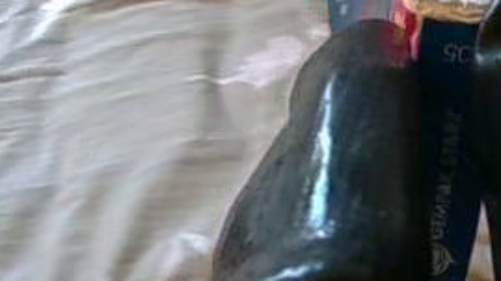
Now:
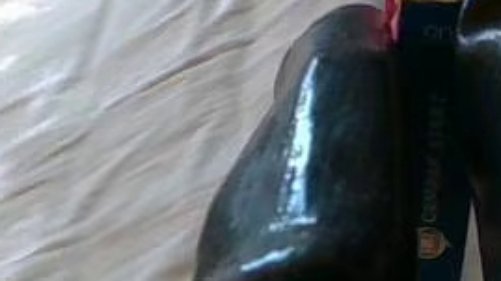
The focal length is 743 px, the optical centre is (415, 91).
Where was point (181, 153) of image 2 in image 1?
out of view
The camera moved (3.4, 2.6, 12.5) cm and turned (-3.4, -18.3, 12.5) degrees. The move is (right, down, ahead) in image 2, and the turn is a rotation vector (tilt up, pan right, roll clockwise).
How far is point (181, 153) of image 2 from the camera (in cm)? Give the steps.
In image 1: out of view, so can't triangulate
Estimated depth ≈ 50.2 cm
